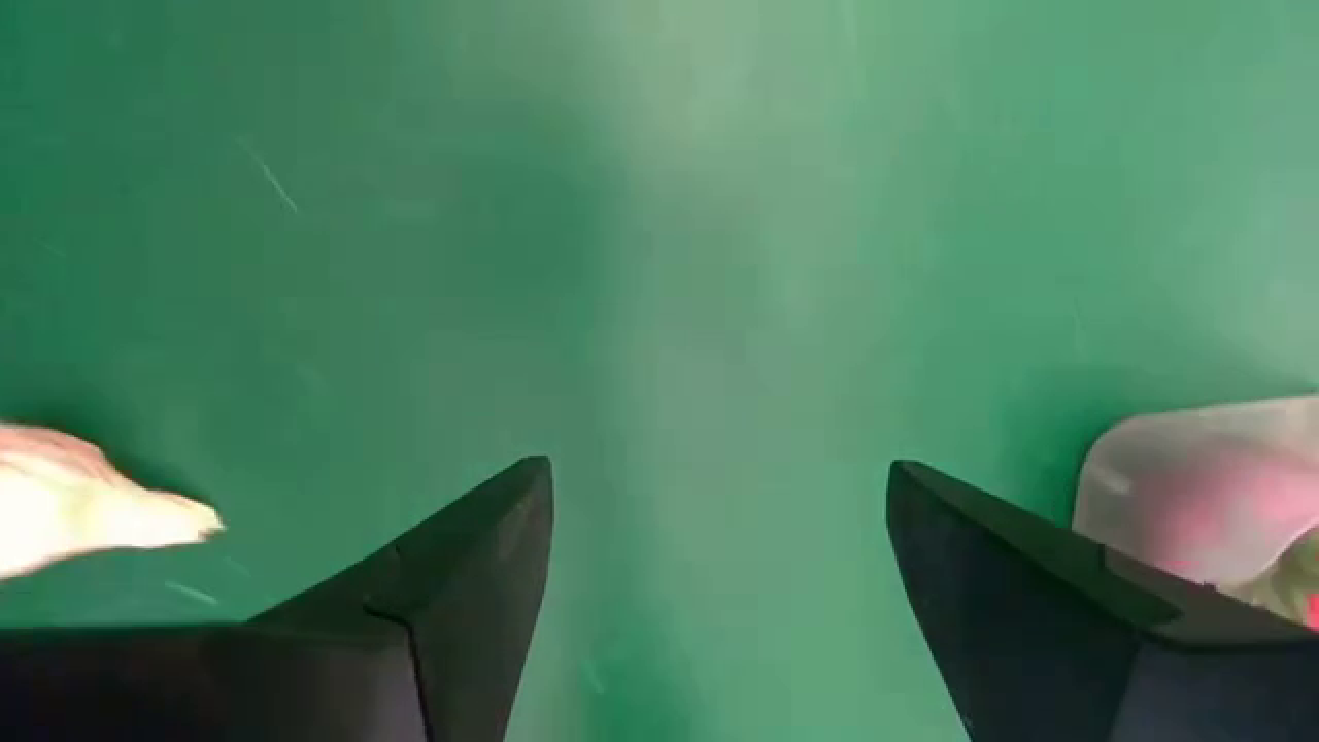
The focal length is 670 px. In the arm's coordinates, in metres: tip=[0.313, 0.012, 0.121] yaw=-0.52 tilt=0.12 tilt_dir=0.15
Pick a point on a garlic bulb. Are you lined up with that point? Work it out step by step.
Garlic bulb: pixel (75, 508)
Spot straight below the gripper: (657, 325)
Error right in the picture ≈ -0.177 m
Error up in the picture ≈ -0.046 m
Picture right, in the arm's axes = (cos(yaw), sin(yaw)) = (cos(-0.52), sin(-0.52)) = (0.868, -0.497)
Picture up, in the arm's axes = (-sin(yaw), cos(yaw)) = (0.497, 0.868)
Move = error right × picture right + error up × picture up = -0.177 × (0.868, -0.497) + (-0.046) × (0.497, 0.868) = (-0.176, 0.048) m
Target = tip + move = (0.313, 0.012) + (-0.176, 0.048) = (0.137, 0.060) m
Distance to move = √((-0.176)² + 0.048²) = 0.182 m
Lined up (within 0.02 m)? 0.182 ≥ 0.02, so no
